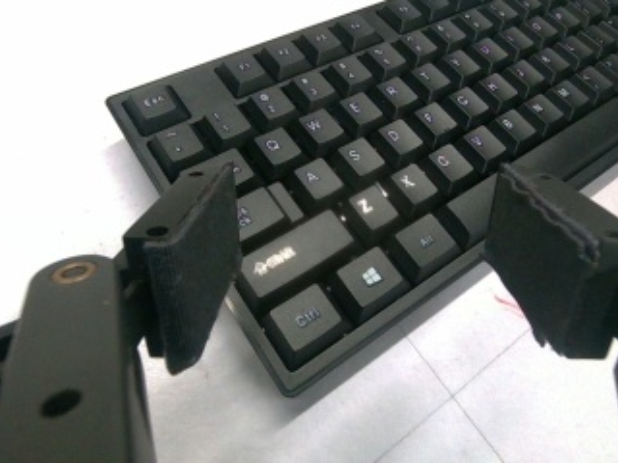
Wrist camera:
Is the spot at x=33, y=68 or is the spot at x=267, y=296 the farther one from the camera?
The spot at x=33, y=68
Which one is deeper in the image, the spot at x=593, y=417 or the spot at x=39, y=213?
The spot at x=39, y=213
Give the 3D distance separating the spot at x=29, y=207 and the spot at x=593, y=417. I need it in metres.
0.206 m
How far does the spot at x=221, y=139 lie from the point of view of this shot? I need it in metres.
0.150 m
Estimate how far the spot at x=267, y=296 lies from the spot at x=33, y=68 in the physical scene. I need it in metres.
0.155 m
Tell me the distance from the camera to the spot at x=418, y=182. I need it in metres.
0.148 m
